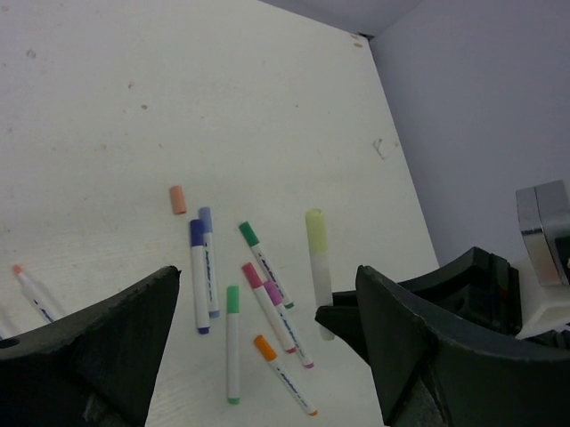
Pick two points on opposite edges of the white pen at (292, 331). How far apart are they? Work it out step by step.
Real span ≈ 12.6 cm
Opposite edges: (267, 281), (310, 367)
Apparent span = √((310 − 267)² + (367 − 281)²) = 96 px
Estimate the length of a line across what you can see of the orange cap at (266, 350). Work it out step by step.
Real span ≈ 3.3 cm
Opposite edges: (256, 337), (273, 359)
Apparent span = √((273 − 256)² + (359 − 337)²) = 28 px
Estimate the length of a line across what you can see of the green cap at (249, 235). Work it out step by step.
Real span ≈ 3.2 cm
Opposite edges: (242, 222), (255, 245)
Apparent span = √((255 − 242)² + (245 − 222)²) = 26 px
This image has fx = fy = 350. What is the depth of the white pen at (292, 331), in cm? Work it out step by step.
Distance = focal length × real span ÷ apparent span = 350 × 12.6 ÷ 96 = 45.9 cm
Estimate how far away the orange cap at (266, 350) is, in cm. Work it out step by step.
Distance = focal length × real span ÷ apparent span = 350 × 3.3 ÷ 28 = 41.2 cm
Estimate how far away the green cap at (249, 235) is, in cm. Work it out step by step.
Distance = focal length × real span ÷ apparent span = 350 × 3.2 ÷ 26 = 43.1 cm
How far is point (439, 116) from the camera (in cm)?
72.7
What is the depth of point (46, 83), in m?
0.331
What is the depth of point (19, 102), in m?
0.313
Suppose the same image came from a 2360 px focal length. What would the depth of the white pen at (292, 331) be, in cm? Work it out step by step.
Distance = focal length × real span ÷ apparent span = 2360 × 12.6 ÷ 96 = 309.8 cm
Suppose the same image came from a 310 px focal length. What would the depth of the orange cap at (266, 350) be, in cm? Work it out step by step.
Distance = focal length × real span ÷ apparent span = 310 × 3.3 ÷ 28 = 36.5 cm
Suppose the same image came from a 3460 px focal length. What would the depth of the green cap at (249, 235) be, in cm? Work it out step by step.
Distance = focal length × real span ÷ apparent span = 3460 × 3.2 ÷ 26 = 425.8 cm
